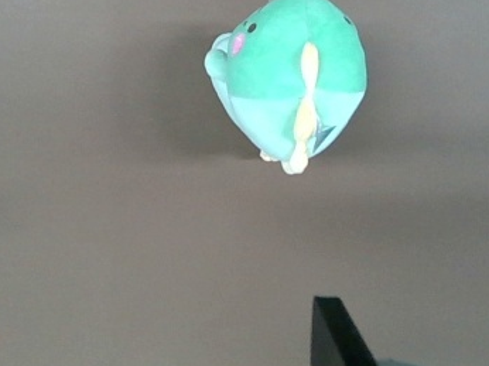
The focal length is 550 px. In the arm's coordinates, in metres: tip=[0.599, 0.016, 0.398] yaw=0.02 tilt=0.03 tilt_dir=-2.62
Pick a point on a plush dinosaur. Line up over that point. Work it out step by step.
Plush dinosaur: at (289, 74)
Spot straight below the gripper: (188, 119)
Gap right in the image ≈ 0.073 m
Gap up in the image ≈ 0.057 m
Image right, in the arm's axes = (cos(yaw), sin(yaw)) = (cos(0.02), sin(0.02)) = (1.000, 0.020)
Image up, in the arm's axes = (-sin(yaw), cos(yaw)) = (-0.020, 1.000)
Move = gap right · image right + gap up · image up = 0.073 · (1.000, 0.020) + 0.057 · (-0.020, 1.000) = (0.072, 0.058) m
New position = tip + move = (0.599, 0.016) + (0.072, 0.058) = (0.671, 0.074) m
Distance to move = √(0.072² + 0.058²) = 0.092 m
Lined up before moving (within 0.02 m)? 0.092 ≥ 0.02, so no
